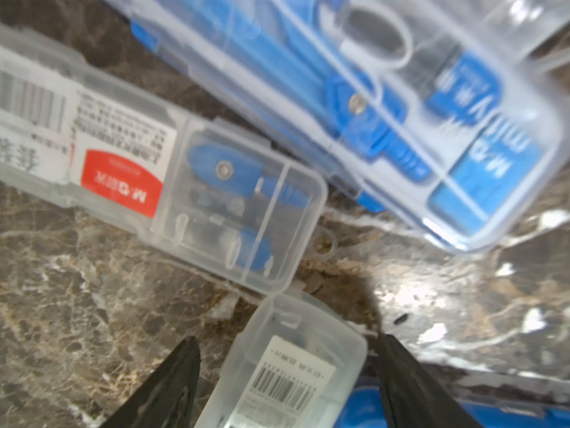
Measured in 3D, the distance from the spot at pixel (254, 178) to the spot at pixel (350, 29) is 1.8 inches.
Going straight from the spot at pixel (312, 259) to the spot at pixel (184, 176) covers 2.1 inches.
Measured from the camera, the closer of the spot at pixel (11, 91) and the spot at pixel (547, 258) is the spot at pixel (11, 91).
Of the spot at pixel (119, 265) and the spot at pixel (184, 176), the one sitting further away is the spot at pixel (119, 265).
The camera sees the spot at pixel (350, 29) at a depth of 2.5 inches.
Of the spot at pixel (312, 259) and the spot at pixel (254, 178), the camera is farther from the spot at pixel (312, 259).
